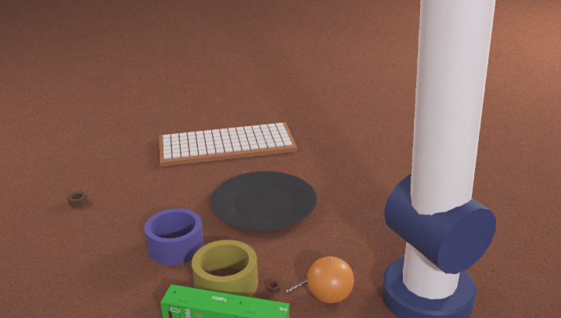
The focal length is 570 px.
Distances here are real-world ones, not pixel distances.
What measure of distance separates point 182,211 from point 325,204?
10.83 inches

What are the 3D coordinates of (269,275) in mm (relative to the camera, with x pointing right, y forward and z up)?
(-18, 917, -187)

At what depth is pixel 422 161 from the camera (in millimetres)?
722

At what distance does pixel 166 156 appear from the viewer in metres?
1.231

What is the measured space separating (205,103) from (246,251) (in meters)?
0.700

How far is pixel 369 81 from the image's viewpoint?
1.629 metres

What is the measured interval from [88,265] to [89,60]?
1053 millimetres

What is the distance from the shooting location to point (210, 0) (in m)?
2.470

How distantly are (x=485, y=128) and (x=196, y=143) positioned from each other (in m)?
0.673

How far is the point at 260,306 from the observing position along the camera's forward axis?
0.791 metres

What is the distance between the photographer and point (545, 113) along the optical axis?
1.420 metres

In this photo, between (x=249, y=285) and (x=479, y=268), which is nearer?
(x=249, y=285)

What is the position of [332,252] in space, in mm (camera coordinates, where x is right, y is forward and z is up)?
(87, 965, -157)

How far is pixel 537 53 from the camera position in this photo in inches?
70.75

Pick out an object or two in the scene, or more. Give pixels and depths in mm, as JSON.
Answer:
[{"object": "plate", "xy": [263, 200], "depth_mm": 1097}, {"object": "box", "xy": [226, 315], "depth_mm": 783}, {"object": "nut", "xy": [77, 200], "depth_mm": 1085}]

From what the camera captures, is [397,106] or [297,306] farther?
[397,106]

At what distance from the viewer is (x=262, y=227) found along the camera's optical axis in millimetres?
1005

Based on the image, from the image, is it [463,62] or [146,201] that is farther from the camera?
[146,201]
